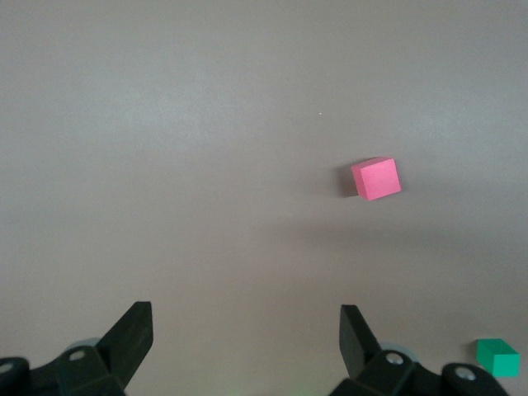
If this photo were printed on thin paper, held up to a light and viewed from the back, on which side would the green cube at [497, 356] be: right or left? Left.
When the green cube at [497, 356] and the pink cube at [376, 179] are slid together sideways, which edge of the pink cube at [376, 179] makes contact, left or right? Right.
